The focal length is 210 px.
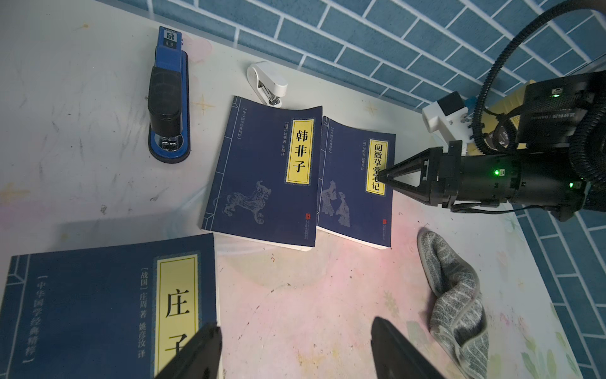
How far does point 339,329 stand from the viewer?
0.260 m

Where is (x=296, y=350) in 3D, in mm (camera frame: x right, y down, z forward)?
(1, 152, 233)

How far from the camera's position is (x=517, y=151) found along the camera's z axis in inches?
9.02

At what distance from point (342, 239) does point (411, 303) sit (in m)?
0.143

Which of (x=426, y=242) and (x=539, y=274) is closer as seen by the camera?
(x=426, y=242)

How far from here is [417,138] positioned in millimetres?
471

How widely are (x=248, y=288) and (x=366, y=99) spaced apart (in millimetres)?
398

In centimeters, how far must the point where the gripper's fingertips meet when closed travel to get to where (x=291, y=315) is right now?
16.3

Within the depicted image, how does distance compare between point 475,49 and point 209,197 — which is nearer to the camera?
point 209,197

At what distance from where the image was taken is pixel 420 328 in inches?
12.38

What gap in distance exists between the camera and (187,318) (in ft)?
0.491

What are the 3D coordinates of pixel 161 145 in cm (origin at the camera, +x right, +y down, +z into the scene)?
(-14.7, -5.8, 23.2)

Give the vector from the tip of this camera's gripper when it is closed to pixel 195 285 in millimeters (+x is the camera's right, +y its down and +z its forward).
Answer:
(-75, 7, 62)

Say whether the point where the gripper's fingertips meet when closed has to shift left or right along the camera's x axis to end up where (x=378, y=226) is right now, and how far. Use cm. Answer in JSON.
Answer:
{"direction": "right", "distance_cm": 12.4}

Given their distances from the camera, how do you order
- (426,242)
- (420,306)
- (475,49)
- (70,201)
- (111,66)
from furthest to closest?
(475,49) > (426,242) > (420,306) > (111,66) > (70,201)

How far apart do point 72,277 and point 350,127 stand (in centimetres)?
37.1

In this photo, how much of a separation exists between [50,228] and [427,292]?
46.7 centimetres

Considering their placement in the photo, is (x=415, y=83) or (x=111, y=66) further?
(x=415, y=83)

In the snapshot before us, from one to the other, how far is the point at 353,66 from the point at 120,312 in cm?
49.0

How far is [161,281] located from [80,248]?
9.7 centimetres

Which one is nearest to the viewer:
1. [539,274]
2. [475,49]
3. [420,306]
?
[420,306]

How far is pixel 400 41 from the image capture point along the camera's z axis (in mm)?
388

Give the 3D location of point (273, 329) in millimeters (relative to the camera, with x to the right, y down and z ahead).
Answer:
(-24, 129, 230)

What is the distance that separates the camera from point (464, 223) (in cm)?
45.0

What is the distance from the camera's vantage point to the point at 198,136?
263 millimetres

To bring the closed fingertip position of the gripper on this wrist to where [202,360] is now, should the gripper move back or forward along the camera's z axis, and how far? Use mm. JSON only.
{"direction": "back", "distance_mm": 21}

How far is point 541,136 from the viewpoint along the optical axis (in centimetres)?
20.3
